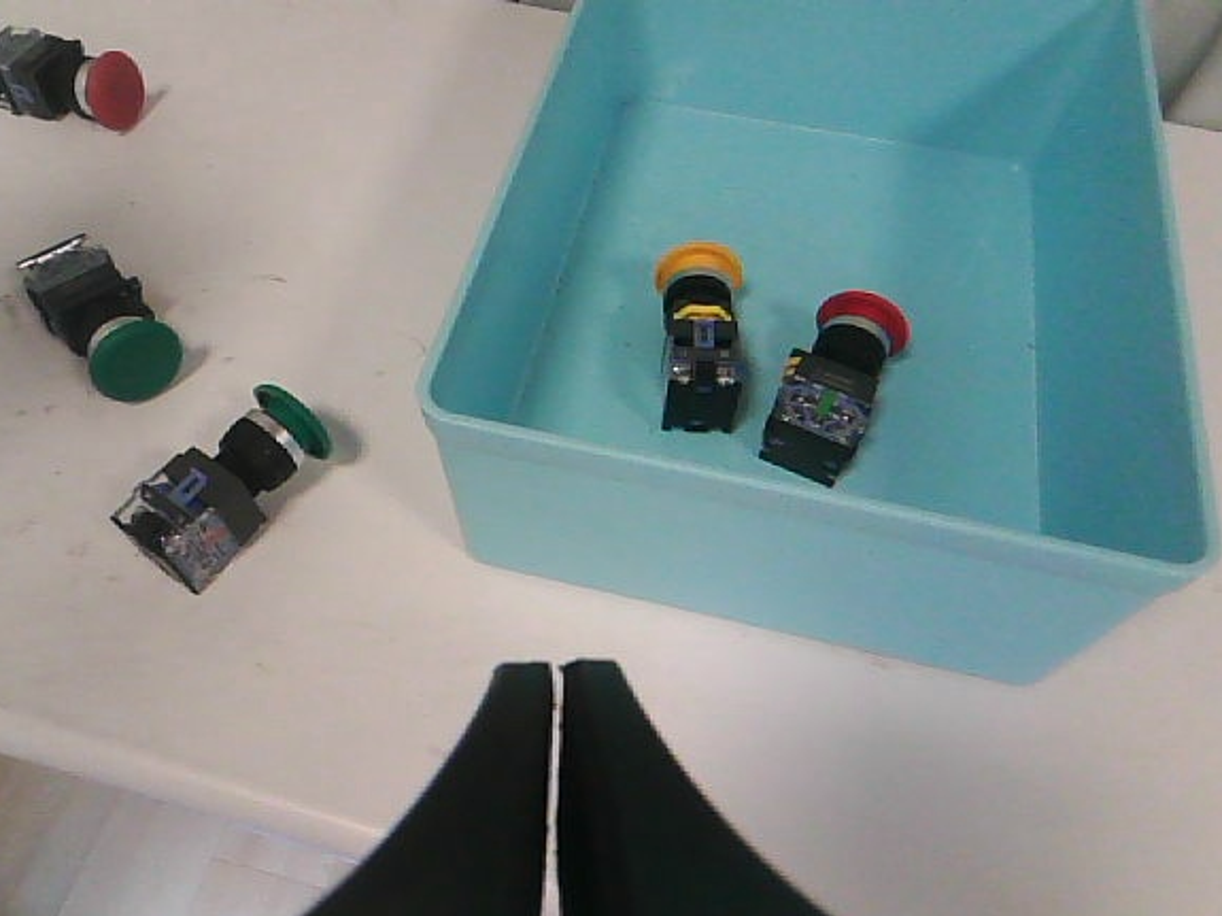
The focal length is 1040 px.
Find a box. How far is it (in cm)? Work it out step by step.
Location: (772, 577)
Opposite edges: (438, 342), (1189, 342)
Size in the image = 1189 − 438 = 751 px
True size ≈ 24.2 cm
Depth = focal length × true size / size in the image = 1040 × 24.2 / 751 = 33.5 cm
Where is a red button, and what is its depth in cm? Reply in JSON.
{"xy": [836, 383], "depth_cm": 40.9}
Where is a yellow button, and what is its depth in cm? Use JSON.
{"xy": [698, 343], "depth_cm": 41.5}
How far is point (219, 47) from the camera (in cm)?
56.8
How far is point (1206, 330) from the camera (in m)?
0.48
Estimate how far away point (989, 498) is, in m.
0.42
